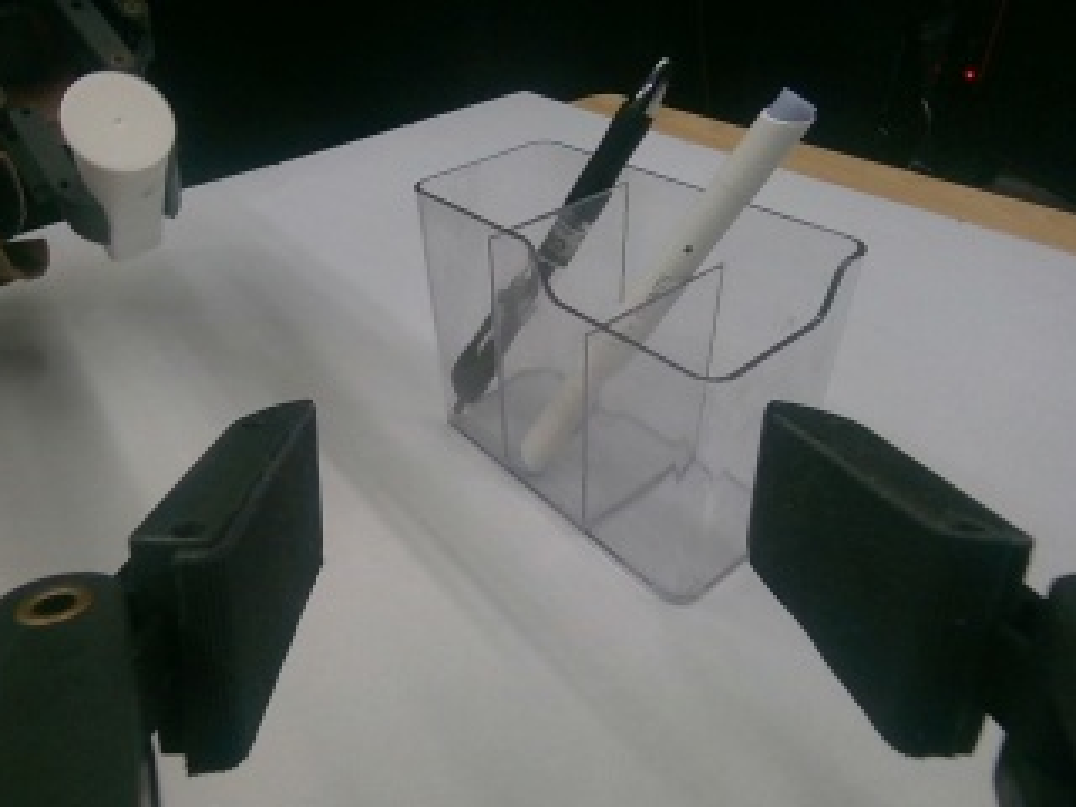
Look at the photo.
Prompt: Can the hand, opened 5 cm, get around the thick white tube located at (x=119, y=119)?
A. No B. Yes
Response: B

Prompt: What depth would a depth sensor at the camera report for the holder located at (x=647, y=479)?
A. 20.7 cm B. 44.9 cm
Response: A

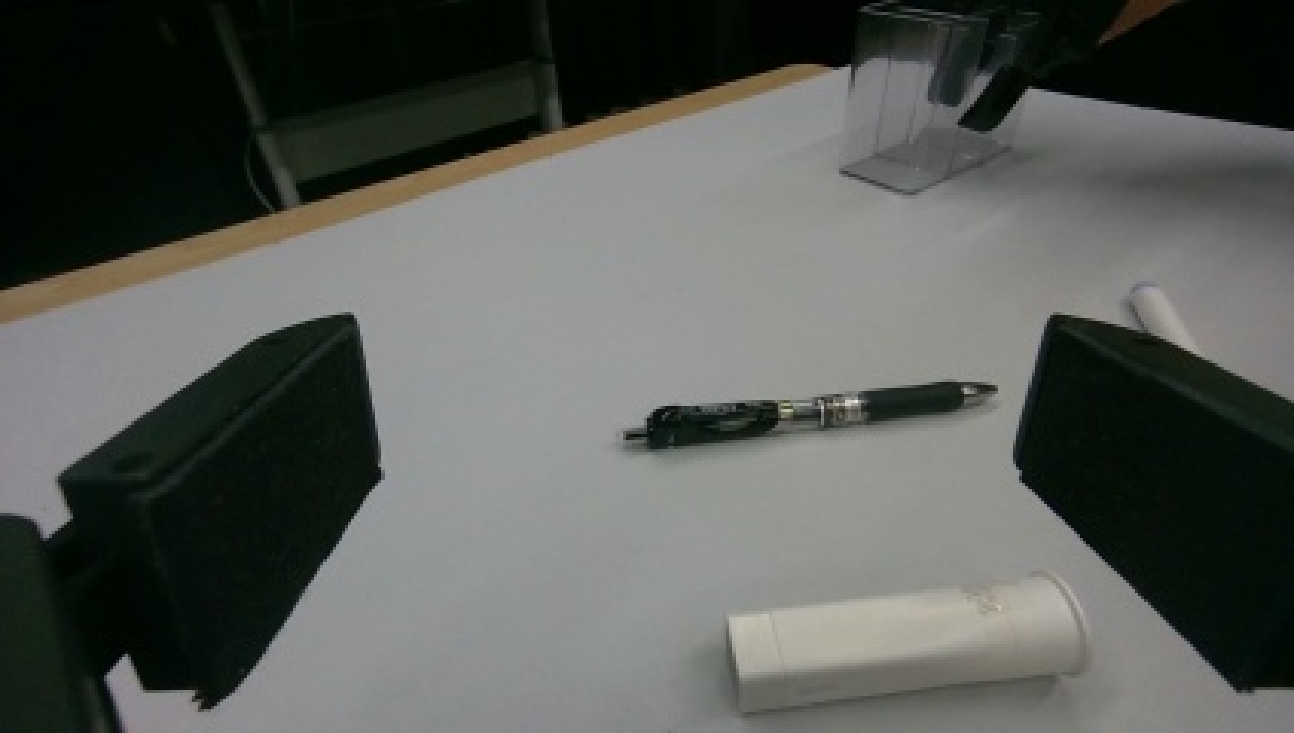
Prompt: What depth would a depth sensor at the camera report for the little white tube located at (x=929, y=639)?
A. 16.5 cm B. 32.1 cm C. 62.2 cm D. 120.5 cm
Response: A

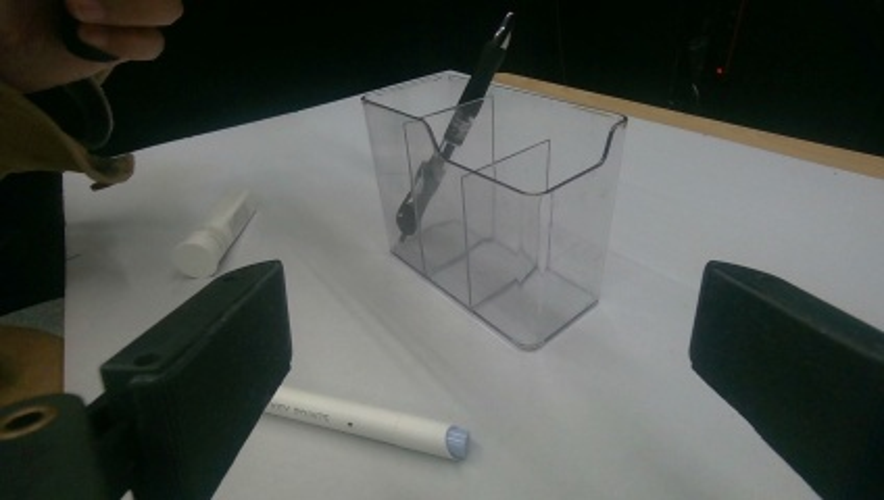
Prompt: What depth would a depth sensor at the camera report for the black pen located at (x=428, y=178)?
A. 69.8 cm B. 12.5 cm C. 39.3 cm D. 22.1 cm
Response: D

